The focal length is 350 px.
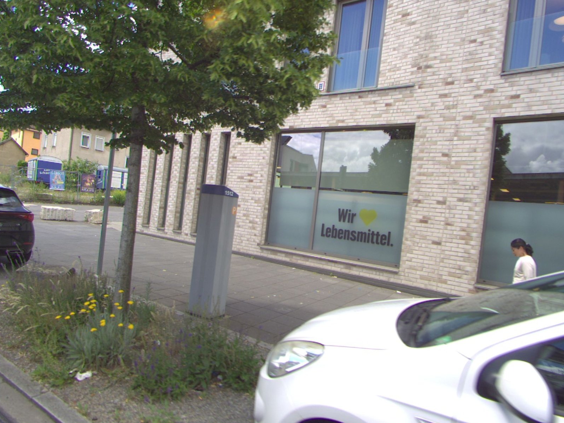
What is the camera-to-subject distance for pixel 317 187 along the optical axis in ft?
30.5

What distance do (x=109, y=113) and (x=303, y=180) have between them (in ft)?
24.1

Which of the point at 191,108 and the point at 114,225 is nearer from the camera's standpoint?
the point at 191,108

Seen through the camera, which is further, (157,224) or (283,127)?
(157,224)

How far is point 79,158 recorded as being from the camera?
38445 mm

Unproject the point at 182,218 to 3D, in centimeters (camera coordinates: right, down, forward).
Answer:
(-348, 24, 1213)

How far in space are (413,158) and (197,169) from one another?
689cm

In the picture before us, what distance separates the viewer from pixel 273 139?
415 centimetres

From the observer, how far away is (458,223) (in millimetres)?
7177

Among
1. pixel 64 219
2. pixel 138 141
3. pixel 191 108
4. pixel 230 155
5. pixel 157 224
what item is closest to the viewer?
pixel 191 108

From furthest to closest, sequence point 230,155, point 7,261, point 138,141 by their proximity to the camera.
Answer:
point 230,155 > point 7,261 > point 138,141

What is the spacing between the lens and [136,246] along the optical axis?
355cm

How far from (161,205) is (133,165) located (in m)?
9.44

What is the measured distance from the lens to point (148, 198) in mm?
13105

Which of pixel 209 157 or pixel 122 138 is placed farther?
pixel 209 157

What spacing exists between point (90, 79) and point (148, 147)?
2.84 ft

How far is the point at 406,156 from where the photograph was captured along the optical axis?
8.37 metres

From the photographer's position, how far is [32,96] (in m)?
3.11

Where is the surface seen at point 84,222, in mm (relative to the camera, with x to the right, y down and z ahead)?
(-8439, 478, 14936)

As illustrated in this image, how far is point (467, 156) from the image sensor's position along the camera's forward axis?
23.5 ft

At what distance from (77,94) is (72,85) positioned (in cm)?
8

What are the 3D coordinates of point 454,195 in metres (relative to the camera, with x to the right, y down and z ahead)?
(3.60, -0.32, 7.26)

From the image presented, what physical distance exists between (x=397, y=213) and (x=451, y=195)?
49.6 inches
